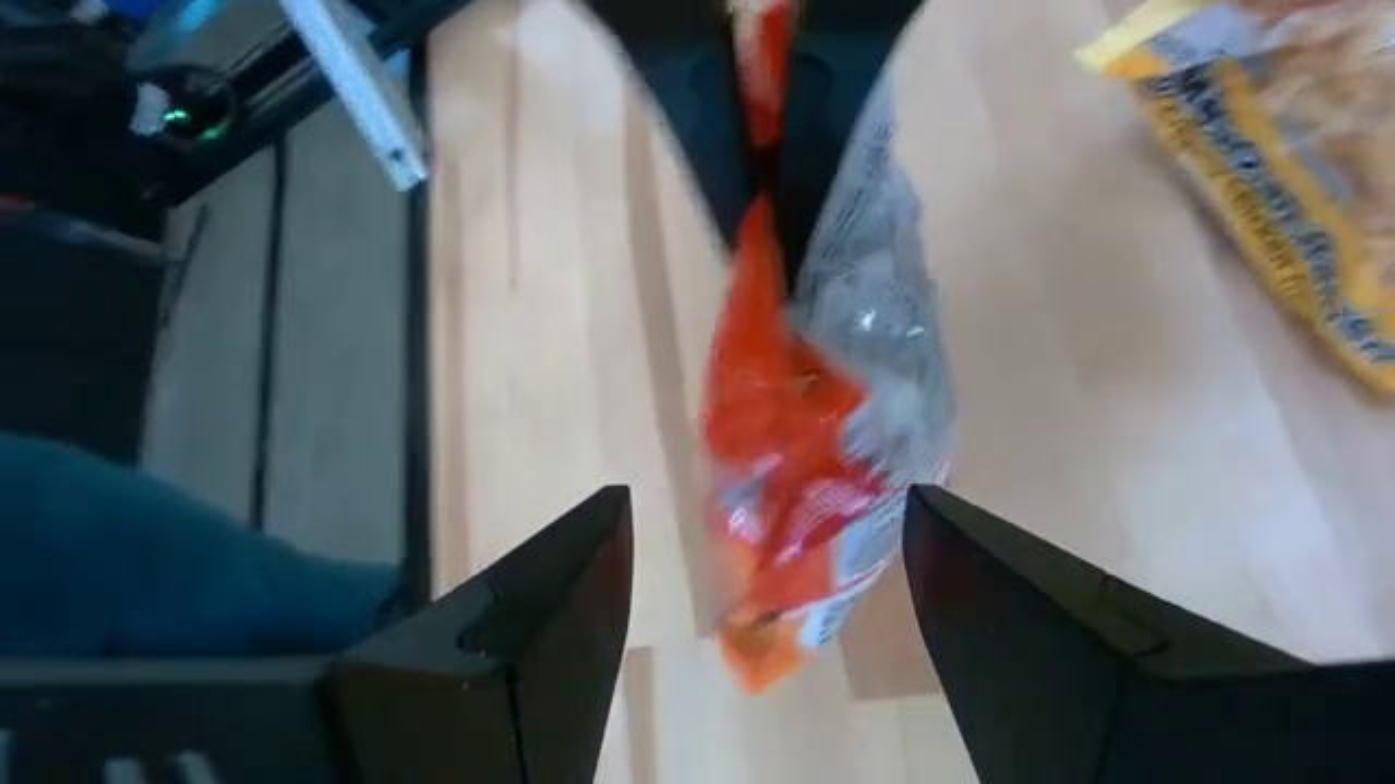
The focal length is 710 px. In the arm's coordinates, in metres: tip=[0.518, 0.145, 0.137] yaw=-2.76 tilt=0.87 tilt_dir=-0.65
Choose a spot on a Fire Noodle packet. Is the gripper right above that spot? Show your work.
Fire Noodle packet: at (1260, 75)
Where the gripper would land: (780, 518)
Error right in the picture ≈ 0.095 m
Error up in the picture ≈ 0.117 m
Picture right, in the arm's axes = (cos(yaw), sin(yaw)) = (cos(-2.76), sin(-2.76)) = (-0.928, -0.372)
Picture up, in the arm's axes = (-sin(yaw), cos(yaw)) = (0.372, -0.928)
Move = error right × picture right + error up × picture up = 0.095 × (-0.928, -0.372) + 0.117 × (0.372, -0.928) = (-0.045, -0.144) m
Target = tip + move = (0.518, 0.145) + (-0.045, -0.144) = (0.473, 0.001) m
Distance to move = √((-0.045)² + (-0.144)²) = 0.151 m
Lined up (within 0.02 m)? 0.151 ≥ 0.02, so no
